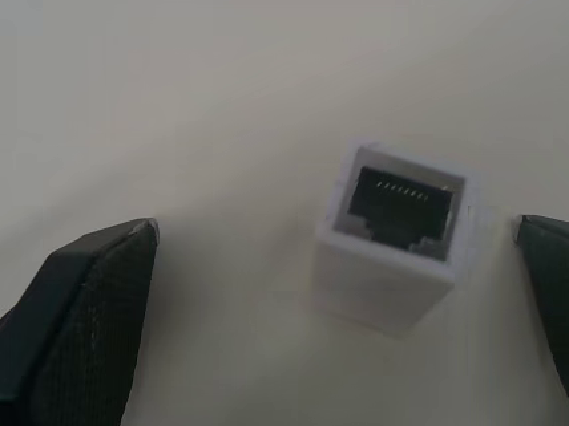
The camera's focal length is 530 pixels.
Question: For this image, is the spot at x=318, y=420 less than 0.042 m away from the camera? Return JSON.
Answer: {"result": false}

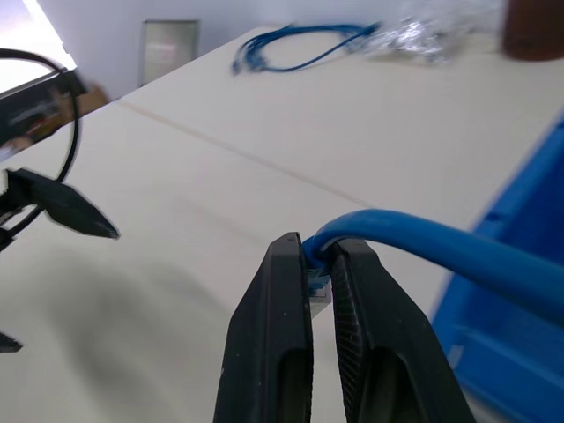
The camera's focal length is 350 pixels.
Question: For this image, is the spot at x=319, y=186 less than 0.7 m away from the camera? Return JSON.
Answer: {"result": true}

